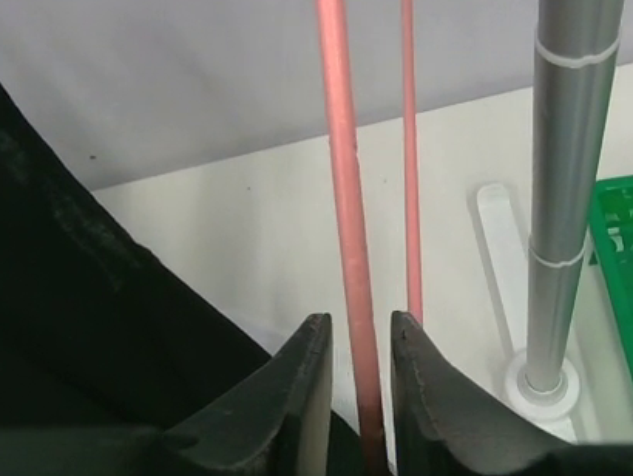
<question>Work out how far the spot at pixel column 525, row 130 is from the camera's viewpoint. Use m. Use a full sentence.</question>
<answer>The estimated depth of the spot at pixel column 525, row 130 from the camera is 0.585 m.</answer>
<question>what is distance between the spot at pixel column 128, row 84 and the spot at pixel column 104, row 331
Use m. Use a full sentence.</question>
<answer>The segment joining the spot at pixel column 128, row 84 and the spot at pixel column 104, row 331 has a length of 0.324 m.</answer>
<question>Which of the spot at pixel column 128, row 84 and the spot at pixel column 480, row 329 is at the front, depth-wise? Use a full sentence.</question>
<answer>Between the spot at pixel column 128, row 84 and the spot at pixel column 480, row 329, the one closer to the camera is the spot at pixel column 480, row 329.</answer>
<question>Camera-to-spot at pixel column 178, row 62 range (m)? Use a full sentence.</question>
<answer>The depth of the spot at pixel column 178, row 62 is 0.559 m.</answer>
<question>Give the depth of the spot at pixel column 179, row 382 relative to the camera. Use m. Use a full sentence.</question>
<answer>Looking through the camera, the spot at pixel column 179, row 382 is about 0.363 m away.</answer>
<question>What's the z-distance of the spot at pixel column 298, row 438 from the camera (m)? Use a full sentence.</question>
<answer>From where the picture was taken, the spot at pixel column 298, row 438 is about 0.075 m away.</answer>
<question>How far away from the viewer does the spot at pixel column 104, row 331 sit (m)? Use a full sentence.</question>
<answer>From the look of it, the spot at pixel column 104, row 331 is 0.322 m from the camera.</answer>
